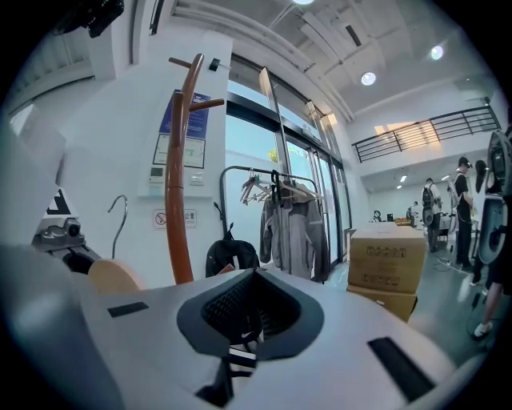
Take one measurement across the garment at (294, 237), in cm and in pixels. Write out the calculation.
Actual span: about 54.9 cm
Endpoints: (260, 237), (326, 237)
Apparent span = 326 - 260 = 66 px
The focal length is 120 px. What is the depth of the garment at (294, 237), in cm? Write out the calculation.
Distance from the camera = focal length * actual span / apparent span = 120 * 54.9 / 66 = 99.8 cm
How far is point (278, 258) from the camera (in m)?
1.018
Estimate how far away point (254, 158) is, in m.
1.339
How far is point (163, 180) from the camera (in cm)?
54.9
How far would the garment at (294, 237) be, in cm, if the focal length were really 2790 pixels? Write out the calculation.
Distance from the camera = focal length * actual span / apparent span = 2790 * 54.9 / 66 = 2320.8 cm
